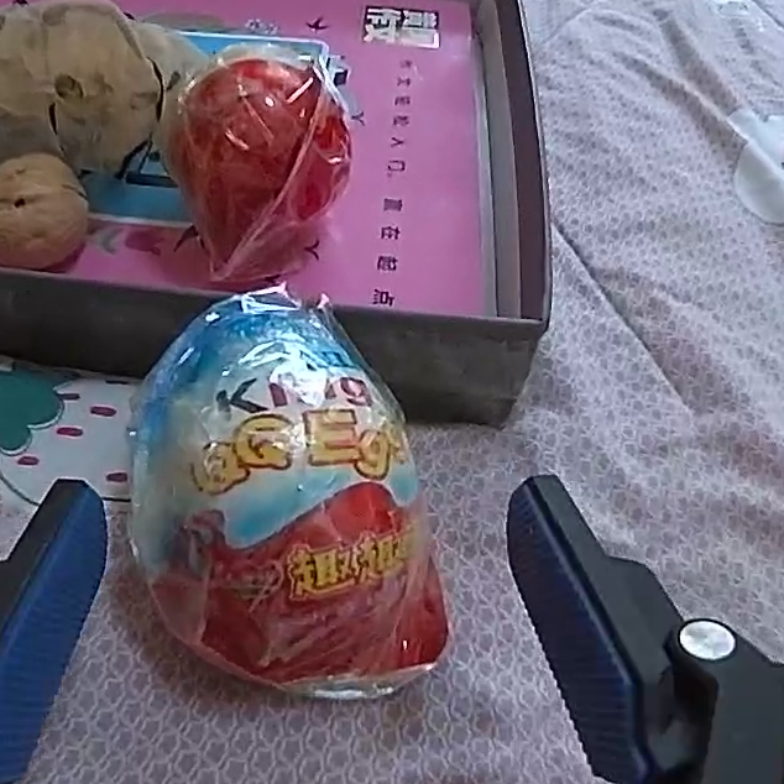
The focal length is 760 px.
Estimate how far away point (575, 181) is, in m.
0.238
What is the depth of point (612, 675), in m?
0.071
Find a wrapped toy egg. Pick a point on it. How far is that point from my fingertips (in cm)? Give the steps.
Where the fingertips would meet: pixel (318, 503), depth ≈ 12.9 cm
Wrapped toy egg: pixel (289, 506), depth ≈ 11.0 cm
Forward = object depth − fingertip depth = 11.0 − 12.9 = -1.9 cm
Right of the fingertips ≈ -0.4 cm
Down from the fingertips ≈ -0.5 cm
Distance = √(forward² + right² + down²) = √((-1.9)² + (-0.4)² + (-0.5)²) = 2.0 cm
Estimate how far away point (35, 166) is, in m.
0.192
